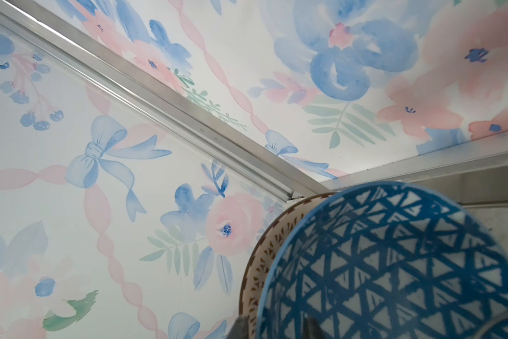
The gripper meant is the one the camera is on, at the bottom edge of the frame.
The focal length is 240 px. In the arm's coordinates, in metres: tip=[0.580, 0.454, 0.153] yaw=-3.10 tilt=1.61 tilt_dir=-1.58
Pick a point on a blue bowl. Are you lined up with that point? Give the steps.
Blue bowl: at (389, 264)
Spot straight below the gripper: (272, 330)
Gap right in the image ≈ 0.032 m
Gap up in the image ≈ 0.044 m
Image right, in the arm's axes = (cos(yaw), sin(yaw)) = (cos(-3.10), sin(-3.10)) = (-0.999, -0.042)
Image up, in the arm's axes = (-sin(yaw), cos(yaw)) = (0.042, -0.999)
Move = gap right × image right + gap up × image up = 0.032 × (-0.999, -0.042) + 0.044 × (0.042, -0.999) = (-0.030, -0.045) m
Target = tip + move = (0.580, 0.454) + (-0.030, -0.045) = (0.550, 0.409) m
Length of the move = √((-0.030)² + (-0.045)²) = 0.054 m
Lined up (within 0.02 m)? 0.054 ≥ 0.02, so no
